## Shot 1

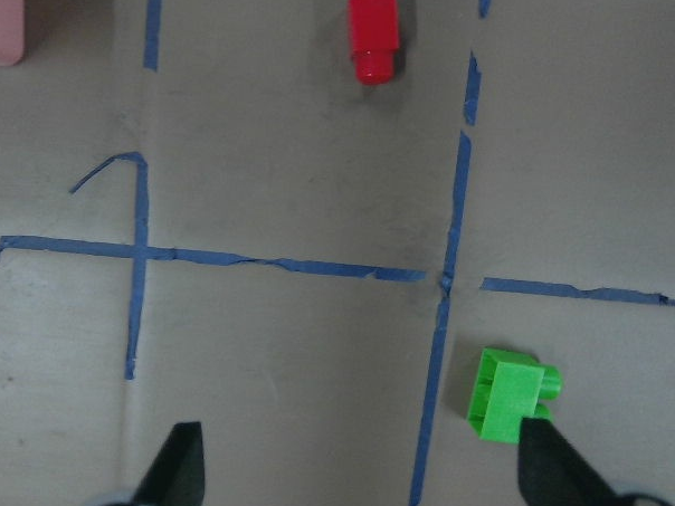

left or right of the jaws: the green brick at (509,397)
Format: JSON {"estimate": "right"}
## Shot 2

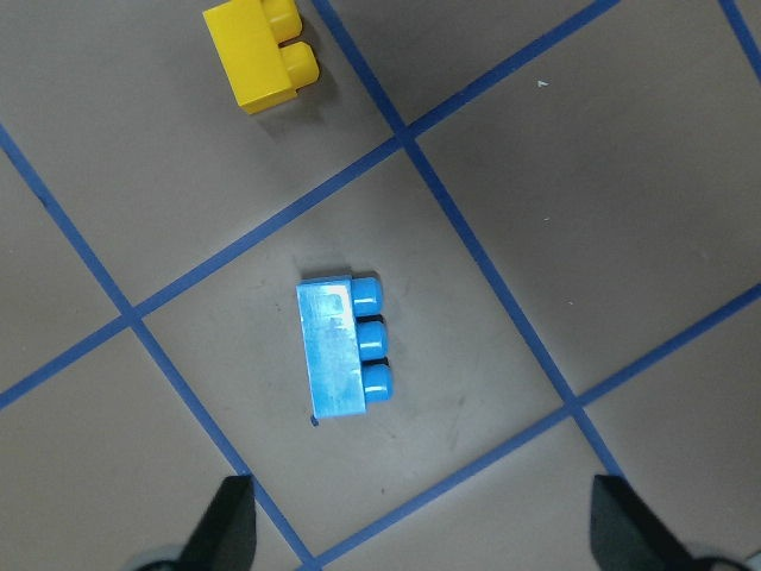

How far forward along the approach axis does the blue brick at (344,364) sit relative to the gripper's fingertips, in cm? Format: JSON {"estimate_cm": 21.9}
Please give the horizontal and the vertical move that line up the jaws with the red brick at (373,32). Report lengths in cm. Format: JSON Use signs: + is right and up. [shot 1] {"right_cm": 2.4, "up_cm": 17.8}
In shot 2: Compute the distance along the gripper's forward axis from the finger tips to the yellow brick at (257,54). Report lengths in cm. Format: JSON {"estimate_cm": 21.4}
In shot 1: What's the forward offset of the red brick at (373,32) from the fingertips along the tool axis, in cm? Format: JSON {"estimate_cm": 21.0}
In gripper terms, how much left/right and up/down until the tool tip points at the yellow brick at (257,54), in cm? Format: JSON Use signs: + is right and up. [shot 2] {"right_cm": -9.5, "up_cm": 18.4}
